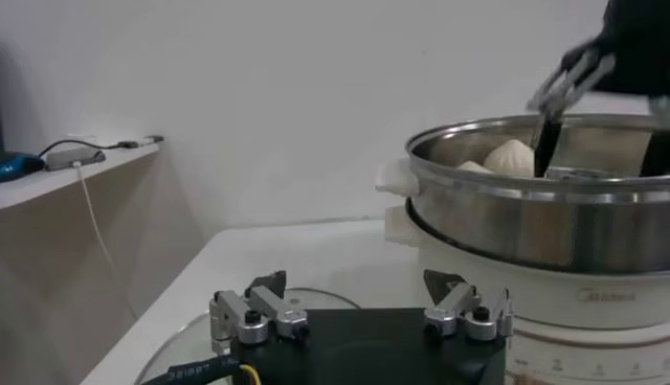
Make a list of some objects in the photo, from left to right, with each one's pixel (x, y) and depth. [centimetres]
1. blue black object: [14, 165], 48.6 cm
2. white steamed bun: [468, 165], 36.5 cm
3. white steamed bun: [513, 158], 42.5 cm
4. white electric steamer pot: [589, 248], 24.4 cm

